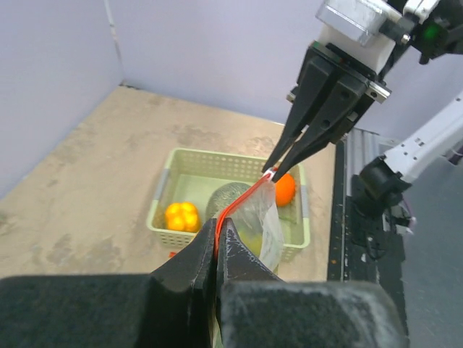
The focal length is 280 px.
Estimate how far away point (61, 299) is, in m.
0.031
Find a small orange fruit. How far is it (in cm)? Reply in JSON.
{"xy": [285, 186], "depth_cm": 59.8}
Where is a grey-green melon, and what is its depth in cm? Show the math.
Pixel: (224, 196)
Endpoints: (206, 209), (241, 182)
Apparent span = sqrt((241 - 206)^2 + (209 - 182)^2) = 44 px
True span: about 8.3 cm
Depth = focal length * true span / apparent span = 280 * 8.3 / 44 = 52.8 cm
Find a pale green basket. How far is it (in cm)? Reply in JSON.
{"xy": [193, 173], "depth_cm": 68.0}
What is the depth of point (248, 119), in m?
0.847
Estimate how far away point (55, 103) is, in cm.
69.1
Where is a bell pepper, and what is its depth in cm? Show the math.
Pixel: (182, 215)
Endpoints: (165, 217), (199, 217)
Apparent span = 199 - 165 = 34 px
True span: about 6.3 cm
Depth = focal length * true span / apparent span = 280 * 6.3 / 34 = 51.9 cm
